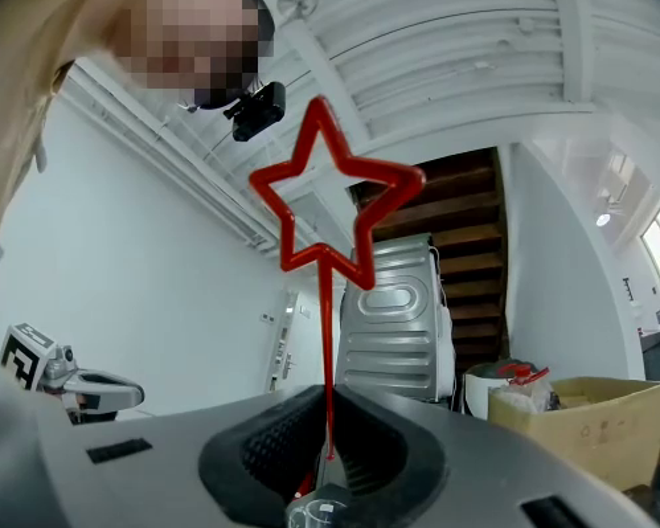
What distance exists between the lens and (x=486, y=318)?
1718 mm

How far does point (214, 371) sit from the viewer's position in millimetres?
1653

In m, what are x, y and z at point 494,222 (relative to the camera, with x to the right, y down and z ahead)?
(1.417, -0.393, 1.449)

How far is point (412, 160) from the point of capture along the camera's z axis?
1328 mm

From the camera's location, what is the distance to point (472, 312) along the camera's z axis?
1.749 metres

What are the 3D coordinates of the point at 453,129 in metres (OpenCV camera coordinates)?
(0.772, -0.887, 1.053)

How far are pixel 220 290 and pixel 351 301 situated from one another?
1.520 m

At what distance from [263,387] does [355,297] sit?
1872 mm

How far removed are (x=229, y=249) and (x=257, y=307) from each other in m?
0.738

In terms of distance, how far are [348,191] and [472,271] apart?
135.9 cm

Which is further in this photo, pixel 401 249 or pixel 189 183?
pixel 189 183

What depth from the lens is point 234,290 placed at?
2.054m

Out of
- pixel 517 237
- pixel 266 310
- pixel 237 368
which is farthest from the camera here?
pixel 266 310

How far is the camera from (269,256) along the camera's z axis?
2462 mm

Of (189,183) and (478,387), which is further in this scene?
(189,183)

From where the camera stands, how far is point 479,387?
3.182ft

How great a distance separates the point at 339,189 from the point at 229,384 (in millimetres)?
2179

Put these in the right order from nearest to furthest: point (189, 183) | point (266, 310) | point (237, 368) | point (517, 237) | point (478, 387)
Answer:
point (478, 387)
point (517, 237)
point (189, 183)
point (237, 368)
point (266, 310)

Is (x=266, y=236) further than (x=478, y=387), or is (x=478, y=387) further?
(x=266, y=236)

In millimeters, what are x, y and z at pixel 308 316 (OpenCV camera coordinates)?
(-312, 767, 2829)

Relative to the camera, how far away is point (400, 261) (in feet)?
3.371

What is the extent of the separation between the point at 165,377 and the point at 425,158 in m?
2.684

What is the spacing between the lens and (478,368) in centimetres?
109.8
